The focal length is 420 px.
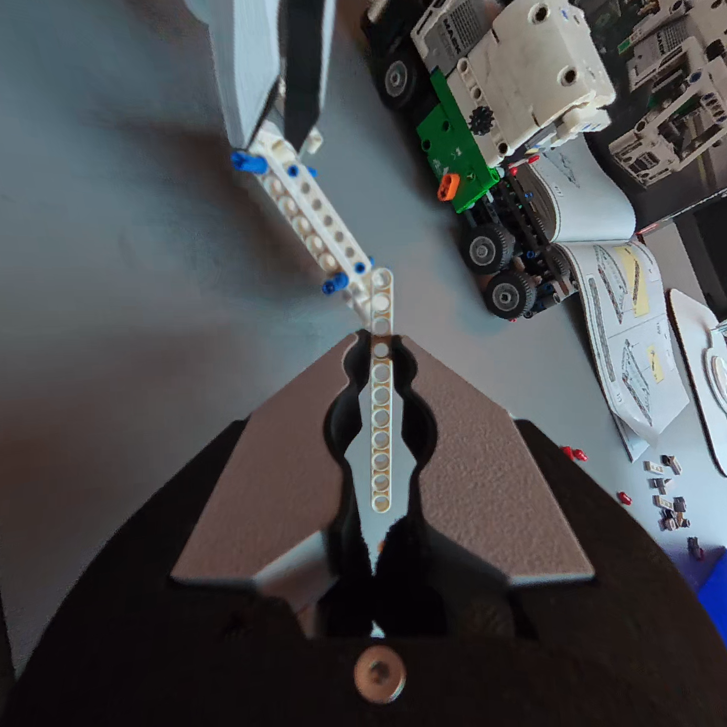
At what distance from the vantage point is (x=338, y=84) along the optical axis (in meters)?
0.257

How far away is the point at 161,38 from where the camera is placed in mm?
197

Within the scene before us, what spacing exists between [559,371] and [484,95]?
0.604ft

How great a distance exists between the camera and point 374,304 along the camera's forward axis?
0.472 ft

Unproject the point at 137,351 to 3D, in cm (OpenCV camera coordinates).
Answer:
(-7.7, -0.3, 15.0)

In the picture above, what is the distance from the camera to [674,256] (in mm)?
555

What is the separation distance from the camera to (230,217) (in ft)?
0.616

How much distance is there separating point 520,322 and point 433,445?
231 millimetres

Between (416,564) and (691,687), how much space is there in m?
0.126

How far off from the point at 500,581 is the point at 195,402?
12.5 cm

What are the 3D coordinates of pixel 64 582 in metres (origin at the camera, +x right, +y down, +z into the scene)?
(-0.083, 0.062, 0.120)

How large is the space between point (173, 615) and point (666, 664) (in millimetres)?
66

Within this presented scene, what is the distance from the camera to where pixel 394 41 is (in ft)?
0.854

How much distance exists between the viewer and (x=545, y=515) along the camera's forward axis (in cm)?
7.0

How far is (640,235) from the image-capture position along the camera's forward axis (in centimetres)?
49.9

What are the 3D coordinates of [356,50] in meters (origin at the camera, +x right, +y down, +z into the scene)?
(-0.003, -0.196, 0.278)

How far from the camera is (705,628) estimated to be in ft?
0.174
